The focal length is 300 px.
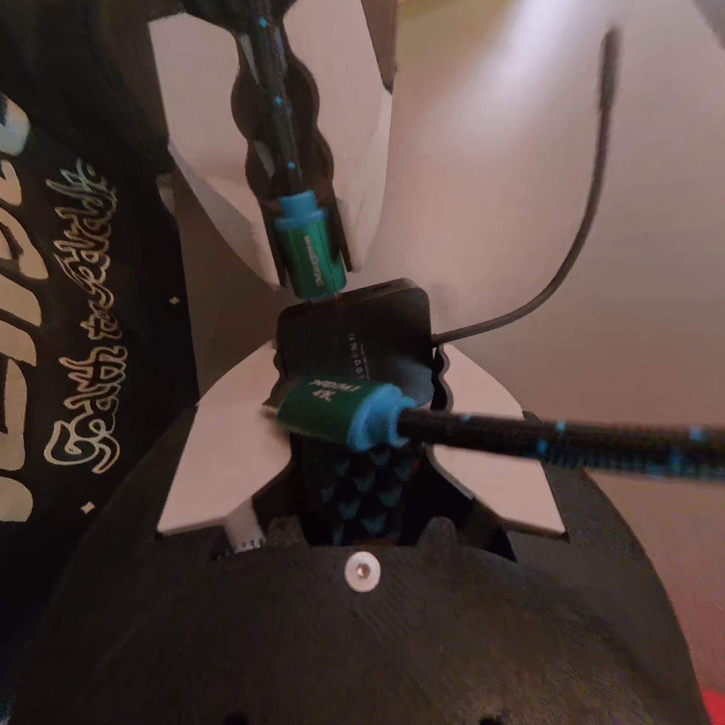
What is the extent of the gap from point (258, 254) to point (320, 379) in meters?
0.046

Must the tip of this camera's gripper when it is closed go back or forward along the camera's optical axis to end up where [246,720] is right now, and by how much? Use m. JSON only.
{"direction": "back", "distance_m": 0.108}

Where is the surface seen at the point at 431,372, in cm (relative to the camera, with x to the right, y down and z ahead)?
(2.9, 0.4, 12.8)

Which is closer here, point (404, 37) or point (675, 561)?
point (675, 561)

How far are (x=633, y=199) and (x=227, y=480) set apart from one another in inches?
14.57

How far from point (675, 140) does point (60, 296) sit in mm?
523

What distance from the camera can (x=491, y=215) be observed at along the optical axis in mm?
245

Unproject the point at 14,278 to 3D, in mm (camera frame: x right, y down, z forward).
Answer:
(-201, -49, 176)

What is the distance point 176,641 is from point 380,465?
95mm

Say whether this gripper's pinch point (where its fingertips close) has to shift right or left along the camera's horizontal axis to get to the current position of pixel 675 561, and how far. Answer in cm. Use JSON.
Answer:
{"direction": "right", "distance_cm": 20.0}

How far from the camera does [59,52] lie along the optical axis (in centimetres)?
19.1

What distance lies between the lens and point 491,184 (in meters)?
0.253

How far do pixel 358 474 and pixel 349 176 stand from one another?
111mm

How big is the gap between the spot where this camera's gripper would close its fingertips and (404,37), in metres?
0.327

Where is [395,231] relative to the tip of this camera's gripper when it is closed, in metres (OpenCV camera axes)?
(0.026, -0.092, 0.089)

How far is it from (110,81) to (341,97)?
0.222 m

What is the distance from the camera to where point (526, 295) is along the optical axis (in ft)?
0.758

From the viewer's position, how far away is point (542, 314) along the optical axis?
0.229m

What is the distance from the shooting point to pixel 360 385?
74 millimetres

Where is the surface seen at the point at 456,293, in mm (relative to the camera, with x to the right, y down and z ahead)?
(70, -51, 226)

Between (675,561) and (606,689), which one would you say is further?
(675,561)

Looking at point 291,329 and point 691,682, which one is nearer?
point 691,682

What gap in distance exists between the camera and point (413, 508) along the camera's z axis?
4.87 inches

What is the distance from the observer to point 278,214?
9.6 cm

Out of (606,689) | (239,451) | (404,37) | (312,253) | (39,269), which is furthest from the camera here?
(404,37)

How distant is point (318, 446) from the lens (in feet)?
0.406

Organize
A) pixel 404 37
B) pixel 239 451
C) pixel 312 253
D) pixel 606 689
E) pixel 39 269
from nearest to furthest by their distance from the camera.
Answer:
1. pixel 606 689
2. pixel 239 451
3. pixel 312 253
4. pixel 39 269
5. pixel 404 37
